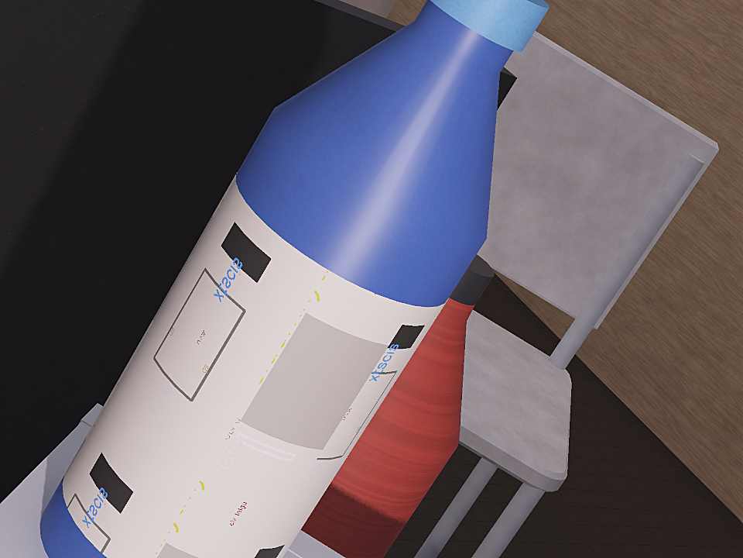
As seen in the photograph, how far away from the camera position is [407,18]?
183.12 inches

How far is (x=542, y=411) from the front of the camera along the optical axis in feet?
6.790

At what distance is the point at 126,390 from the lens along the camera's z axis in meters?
0.428

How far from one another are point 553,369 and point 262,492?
1.852m

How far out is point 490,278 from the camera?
70.3cm

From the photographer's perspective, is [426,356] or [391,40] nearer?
[391,40]

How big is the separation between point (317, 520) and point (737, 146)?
320.9cm

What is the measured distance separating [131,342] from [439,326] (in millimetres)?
267

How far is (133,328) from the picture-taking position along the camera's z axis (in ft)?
2.952

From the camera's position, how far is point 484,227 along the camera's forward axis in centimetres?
41.3

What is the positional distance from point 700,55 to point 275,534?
3.603 metres

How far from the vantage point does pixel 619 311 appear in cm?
391.8

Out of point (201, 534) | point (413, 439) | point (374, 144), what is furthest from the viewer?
point (413, 439)

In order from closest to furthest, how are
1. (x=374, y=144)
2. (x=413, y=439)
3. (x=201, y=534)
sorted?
(x=374, y=144) → (x=201, y=534) → (x=413, y=439)

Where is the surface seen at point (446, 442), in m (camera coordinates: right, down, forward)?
(0.034, 0.074, 0.713)

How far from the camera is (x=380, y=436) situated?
0.691 meters

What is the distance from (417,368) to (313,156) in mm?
315

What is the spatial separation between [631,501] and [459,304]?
2.702 meters

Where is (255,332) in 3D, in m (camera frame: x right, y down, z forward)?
(-0.030, 0.014, 0.402)

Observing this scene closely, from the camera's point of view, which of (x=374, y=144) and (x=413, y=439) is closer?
(x=374, y=144)

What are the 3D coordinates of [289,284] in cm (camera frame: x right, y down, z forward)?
(-2.1, 0.1, 39.6)

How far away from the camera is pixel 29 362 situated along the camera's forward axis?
2.848 ft
